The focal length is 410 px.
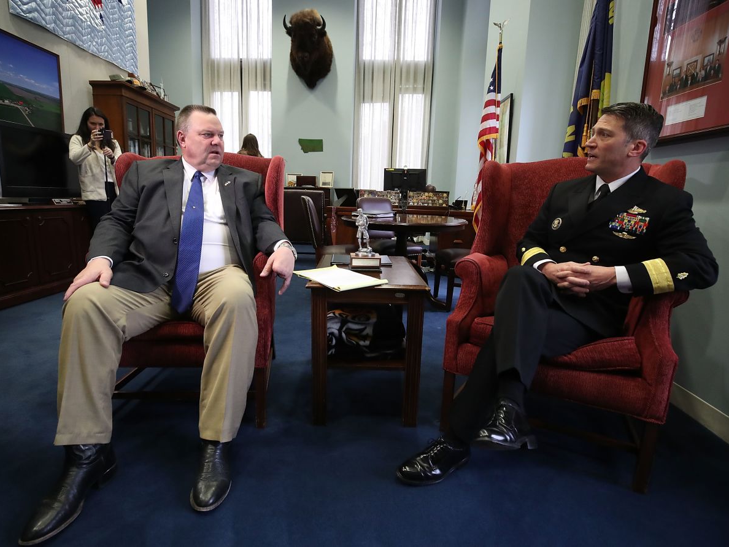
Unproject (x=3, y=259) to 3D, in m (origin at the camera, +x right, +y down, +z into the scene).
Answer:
(-2.53, -0.10, 2.90)

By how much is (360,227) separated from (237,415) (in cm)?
95

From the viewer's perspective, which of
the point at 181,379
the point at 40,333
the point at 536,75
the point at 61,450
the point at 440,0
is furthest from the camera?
the point at 440,0

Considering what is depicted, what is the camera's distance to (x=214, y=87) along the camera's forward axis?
715 cm

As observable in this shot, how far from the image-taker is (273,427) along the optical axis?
1572mm

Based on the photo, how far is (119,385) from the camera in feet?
5.58

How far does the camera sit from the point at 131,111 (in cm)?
457

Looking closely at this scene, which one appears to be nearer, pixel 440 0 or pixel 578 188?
pixel 578 188

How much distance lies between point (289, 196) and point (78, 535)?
3.98m

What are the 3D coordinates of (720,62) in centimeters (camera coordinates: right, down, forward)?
(139, -83, 157)

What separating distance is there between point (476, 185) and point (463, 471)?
2.65 meters

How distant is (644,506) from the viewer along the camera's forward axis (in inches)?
47.6

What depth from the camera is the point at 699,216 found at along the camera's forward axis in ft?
5.63

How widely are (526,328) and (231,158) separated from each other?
5.02ft

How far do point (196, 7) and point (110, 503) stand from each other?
25.8ft

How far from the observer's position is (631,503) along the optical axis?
4.01 ft

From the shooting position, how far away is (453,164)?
6.80m

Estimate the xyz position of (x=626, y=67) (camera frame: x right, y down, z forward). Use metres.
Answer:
(1.46, -1.15, 2.24)

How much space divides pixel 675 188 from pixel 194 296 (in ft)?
5.63

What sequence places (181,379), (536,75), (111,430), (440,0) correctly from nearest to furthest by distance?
(111,430), (181,379), (536,75), (440,0)

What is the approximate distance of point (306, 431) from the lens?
1553mm

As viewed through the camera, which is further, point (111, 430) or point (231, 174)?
point (231, 174)
